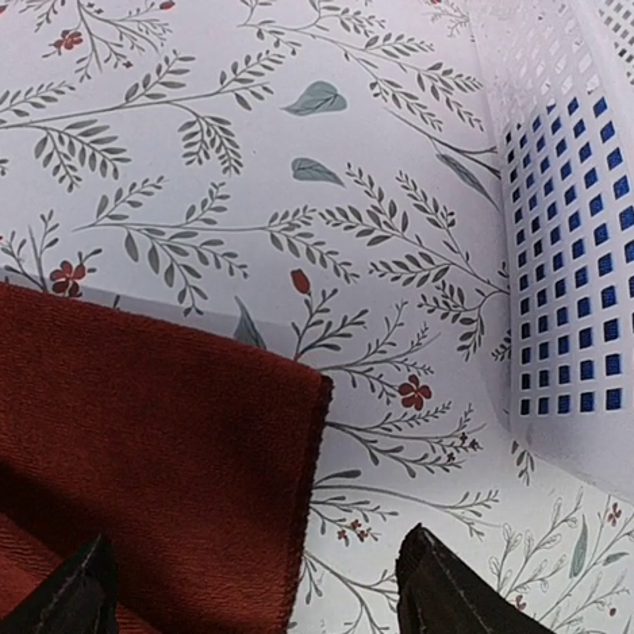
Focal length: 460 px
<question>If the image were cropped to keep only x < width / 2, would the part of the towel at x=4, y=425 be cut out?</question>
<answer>No.</answer>
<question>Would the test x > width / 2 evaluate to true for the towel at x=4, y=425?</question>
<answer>No.</answer>
